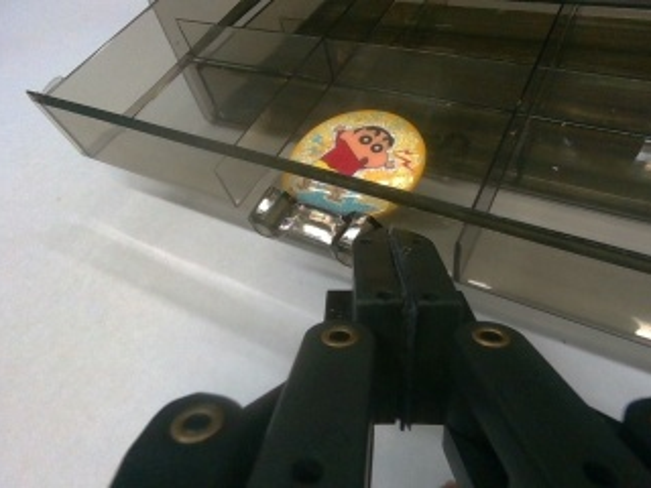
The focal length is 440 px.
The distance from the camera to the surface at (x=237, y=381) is 14.2 centimetres.
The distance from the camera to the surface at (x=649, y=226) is 14.5 centimetres.
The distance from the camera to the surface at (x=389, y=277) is 8.4 centimetres.
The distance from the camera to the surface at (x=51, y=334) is 16.7 centimetres.
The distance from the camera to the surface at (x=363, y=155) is 12.5 centimetres.
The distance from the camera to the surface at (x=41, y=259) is 19.2 centimetres.
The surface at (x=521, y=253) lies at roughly 8.5 centimetres from the camera.
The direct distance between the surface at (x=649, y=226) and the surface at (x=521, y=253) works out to 9.4 centimetres.
